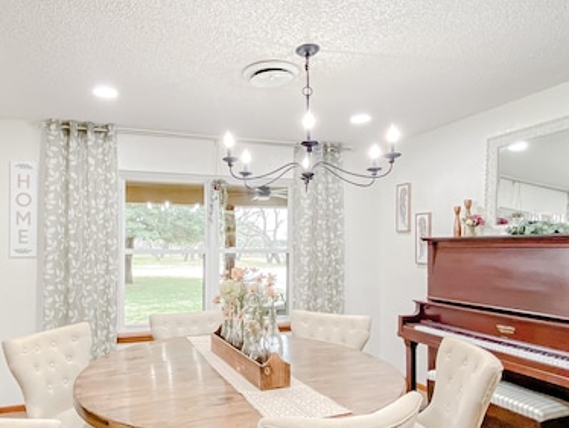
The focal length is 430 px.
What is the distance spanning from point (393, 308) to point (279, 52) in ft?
9.74

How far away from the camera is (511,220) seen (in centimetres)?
333

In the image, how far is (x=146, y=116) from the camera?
3479 mm

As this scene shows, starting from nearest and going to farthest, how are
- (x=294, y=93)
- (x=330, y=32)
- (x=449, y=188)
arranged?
(x=330, y=32) < (x=294, y=93) < (x=449, y=188)

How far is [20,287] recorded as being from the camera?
3.33 metres

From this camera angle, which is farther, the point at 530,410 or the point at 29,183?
the point at 29,183

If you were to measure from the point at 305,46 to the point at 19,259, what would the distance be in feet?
9.30

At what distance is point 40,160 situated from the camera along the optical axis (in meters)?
3.50

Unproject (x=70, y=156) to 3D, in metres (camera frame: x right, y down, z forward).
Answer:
(-1.84, -0.49, 3.50)

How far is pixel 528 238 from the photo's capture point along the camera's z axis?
112 inches

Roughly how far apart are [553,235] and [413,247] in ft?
5.34

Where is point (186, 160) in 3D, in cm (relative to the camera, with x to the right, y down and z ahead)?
(-97, -50, 409)

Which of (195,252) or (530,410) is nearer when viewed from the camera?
(530,410)

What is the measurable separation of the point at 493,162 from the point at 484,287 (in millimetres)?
1051

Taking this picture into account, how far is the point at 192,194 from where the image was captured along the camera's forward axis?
4.23 m

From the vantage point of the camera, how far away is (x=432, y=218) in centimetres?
409

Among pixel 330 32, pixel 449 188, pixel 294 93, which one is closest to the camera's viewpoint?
pixel 330 32

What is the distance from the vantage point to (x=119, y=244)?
3790 mm

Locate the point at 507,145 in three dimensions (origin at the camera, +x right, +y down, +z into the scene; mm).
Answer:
(1627, -482, 3486)

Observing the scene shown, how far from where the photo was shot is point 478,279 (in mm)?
3107

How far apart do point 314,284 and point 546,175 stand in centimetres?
209

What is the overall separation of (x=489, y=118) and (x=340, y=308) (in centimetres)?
212

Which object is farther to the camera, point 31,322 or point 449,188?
point 449,188
